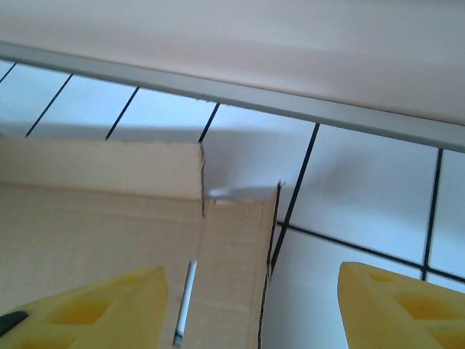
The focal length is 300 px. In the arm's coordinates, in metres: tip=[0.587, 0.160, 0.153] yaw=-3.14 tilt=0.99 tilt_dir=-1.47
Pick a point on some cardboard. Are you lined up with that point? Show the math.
Cardboard: at (93, 211)
Where the gripper would land, going straight down: (281, 313)
Error right in the image ≈ -0.164 m
Error up in the image ≈ 0.086 m
Image right, in the arm's axes = (cos(yaw), sin(yaw)) = (cos(-3.14), sin(-3.14)) = (-1.000, -0.002)
Image up, in the arm's axes = (-sin(yaw), cos(yaw)) = (0.002, -1.000)
Move = error right · image right + error up · image up = -0.164 · (-1.000, -0.002) + 0.086 · (0.002, -1.000) = (0.164, -0.086) m
Target = tip + move = (0.587, 0.160) + (0.164, -0.086) = (0.751, 0.074) m
Distance to move = √(0.164² + (-0.086)²) = 0.185 m
Lined up (within 0.02 m)? 0.185 ≥ 0.02, so no
